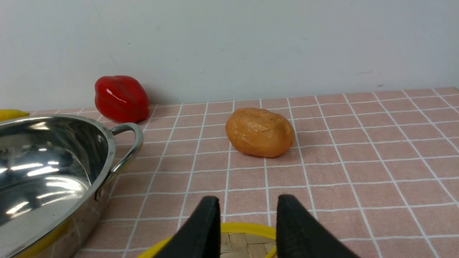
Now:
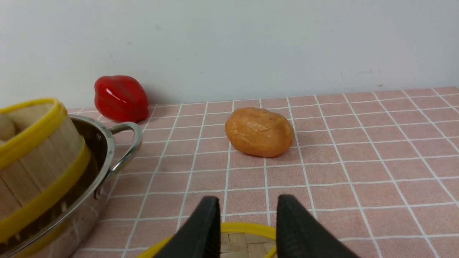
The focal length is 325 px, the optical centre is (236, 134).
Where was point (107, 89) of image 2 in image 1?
[107, 89]
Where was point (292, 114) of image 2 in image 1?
[293, 115]
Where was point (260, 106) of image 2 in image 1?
[260, 106]
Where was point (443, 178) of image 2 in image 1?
[443, 179]
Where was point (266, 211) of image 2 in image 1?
[267, 211]
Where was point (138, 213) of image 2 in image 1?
[139, 213]
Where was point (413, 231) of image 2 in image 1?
[413, 232]
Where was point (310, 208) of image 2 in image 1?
[310, 209]
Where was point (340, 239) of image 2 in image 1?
[340, 239]
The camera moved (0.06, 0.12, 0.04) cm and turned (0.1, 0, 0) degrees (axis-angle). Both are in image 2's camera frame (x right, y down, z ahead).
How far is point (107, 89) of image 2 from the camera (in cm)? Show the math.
Match in image 1: (107, 89)
Lens distortion: small
With the camera's turn undone = (107, 89) rotated by (-0.1, 0, 0) degrees = (107, 90)
Shift in y = 90 - 89 = 1 px, too small to triangulate
Depth by eye ≈ 48.5 cm
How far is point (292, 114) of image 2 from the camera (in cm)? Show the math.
Match in image 1: (293, 115)
Lens distortion: small
With the camera's turn undone = (293, 115) rotated by (-0.1, 0, 0) degrees = (293, 116)
Shift in y = 116 - 114 = 2 px, too small to triangulate
Depth by eye ≈ 47.9 cm
